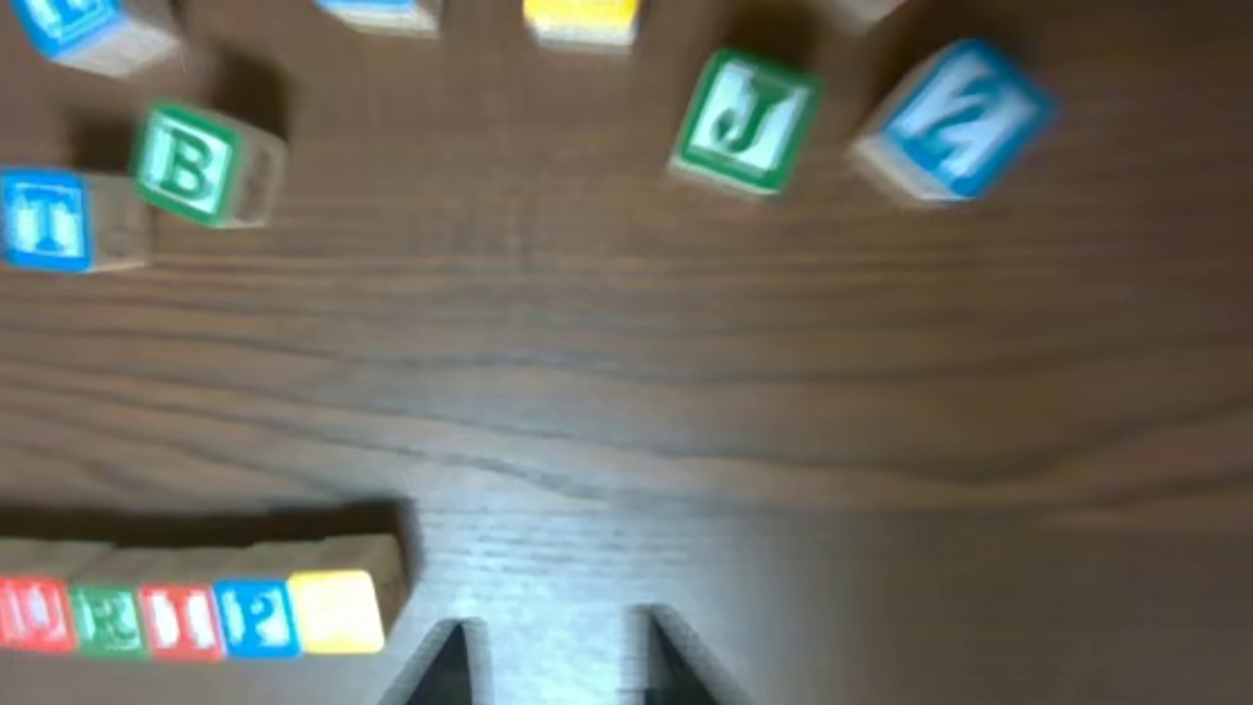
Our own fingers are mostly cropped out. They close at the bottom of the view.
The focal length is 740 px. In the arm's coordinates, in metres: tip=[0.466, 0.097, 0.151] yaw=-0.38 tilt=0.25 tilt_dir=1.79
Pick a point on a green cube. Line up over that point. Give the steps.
Green cube: pixel (755, 100)
Going straight down, the gripper lands at: (603, 402)
Offset right in the picture ~ 0.039 m
Offset up in the picture ~ 0.090 m
Picture right, in the arm's axes = (cos(yaw), sin(yaw)) = (cos(-0.38), sin(-0.38)) = (0.929, -0.371)
Picture up, in the arm's axes = (-sin(yaw), cos(yaw)) = (0.371, 0.929)
Move = offset right * picture right + offset up * picture up = 0.039 * (0.929, -0.371) + 0.090 * (0.371, 0.929) = (0.070, 0.069) m
New position = tip + move = (0.466, 0.097) + (0.070, 0.069) = (0.536, 0.166) m
Distance to move = sqrt(0.070**2 + 0.069**2) = 0.098 m
Already lined up (within 0.02 m)? 0.098 >= 0.02, so no
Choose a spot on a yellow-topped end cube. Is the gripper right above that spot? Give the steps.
Yellow-topped end cube: pixel (333, 595)
Going straight down, the gripper lands at: (603, 402)
Offset right in the picture ~ -0.089 m
Offset up in the picture ~ -0.066 m
Picture right, in the arm's axes = (cos(yaw), sin(yaw)) = (cos(-0.38), sin(-0.38)) = (0.929, -0.371)
Picture up, in the arm's axes = (-sin(yaw), cos(yaw)) = (0.371, 0.929)
Move = offset right * picture right + offset up * picture up = -0.089 * (0.929, -0.371) + (-0.066) * (0.371, 0.929) = (-0.107, -0.028) m
New position = tip + move = (0.466, 0.097) + (-0.107, -0.028) = (0.359, 0.069) m
Distance to move = sqrt((-0.107)**2 + (-0.028)**2) = 0.111 m
Lined up (within 0.02 m)? 0.111 >= 0.02, so no
